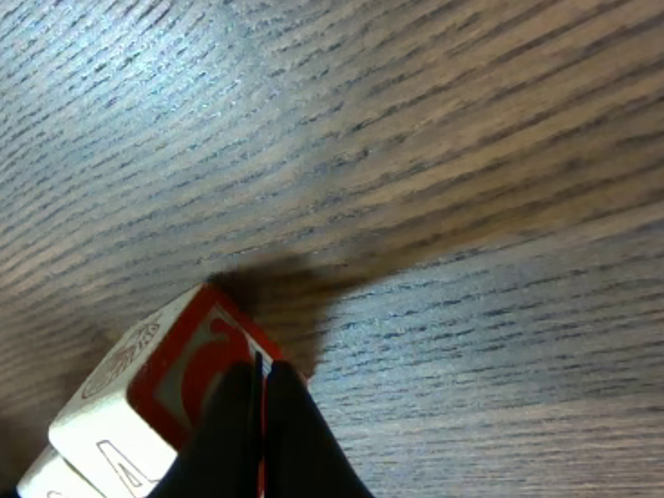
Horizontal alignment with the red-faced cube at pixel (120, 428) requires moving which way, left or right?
My answer: left.

